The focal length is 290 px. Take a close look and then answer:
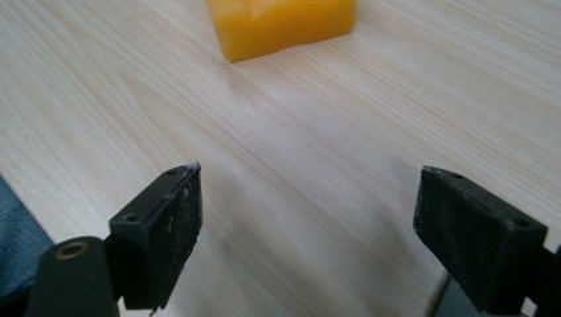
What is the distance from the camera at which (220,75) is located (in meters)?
0.144

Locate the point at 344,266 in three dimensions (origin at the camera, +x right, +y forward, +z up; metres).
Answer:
(0.024, 0.108, -0.041)

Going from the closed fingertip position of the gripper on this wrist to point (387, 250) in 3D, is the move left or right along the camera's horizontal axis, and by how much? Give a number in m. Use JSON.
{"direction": "right", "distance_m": 0.032}

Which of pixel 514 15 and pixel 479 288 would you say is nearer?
pixel 479 288

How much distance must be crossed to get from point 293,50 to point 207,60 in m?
0.045

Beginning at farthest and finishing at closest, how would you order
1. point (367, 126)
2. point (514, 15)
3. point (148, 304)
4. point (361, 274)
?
point (514, 15)
point (367, 126)
point (361, 274)
point (148, 304)

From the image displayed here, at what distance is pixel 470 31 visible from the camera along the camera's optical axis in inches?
5.97

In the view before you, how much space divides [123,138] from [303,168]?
84mm

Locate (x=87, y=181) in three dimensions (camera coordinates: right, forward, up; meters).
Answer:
(-0.084, 0.124, -0.010)

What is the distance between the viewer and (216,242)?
113 millimetres

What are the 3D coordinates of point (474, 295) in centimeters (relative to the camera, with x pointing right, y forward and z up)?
(4.7, 7.0, -3.4)

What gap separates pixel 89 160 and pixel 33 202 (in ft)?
0.090

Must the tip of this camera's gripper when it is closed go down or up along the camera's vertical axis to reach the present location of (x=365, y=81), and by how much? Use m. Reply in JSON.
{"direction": "up", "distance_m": 0.044}

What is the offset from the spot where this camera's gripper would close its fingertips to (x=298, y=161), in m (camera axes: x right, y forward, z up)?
(-0.001, 0.013, 0.005)

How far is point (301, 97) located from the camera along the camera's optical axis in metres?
0.138

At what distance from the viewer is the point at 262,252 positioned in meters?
0.111

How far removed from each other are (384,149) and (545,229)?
0.231 feet

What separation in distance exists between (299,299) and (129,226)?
0.228ft

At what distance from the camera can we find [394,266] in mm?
108

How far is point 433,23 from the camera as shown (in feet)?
0.506

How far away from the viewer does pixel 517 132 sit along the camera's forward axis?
0.129 meters

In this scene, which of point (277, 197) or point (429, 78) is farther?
point (429, 78)

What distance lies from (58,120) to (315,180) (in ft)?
0.410

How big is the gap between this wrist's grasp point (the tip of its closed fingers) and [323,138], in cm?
2.5

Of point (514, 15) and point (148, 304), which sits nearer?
point (148, 304)

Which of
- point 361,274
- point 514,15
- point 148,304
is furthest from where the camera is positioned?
point 514,15

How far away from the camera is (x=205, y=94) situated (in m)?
0.140
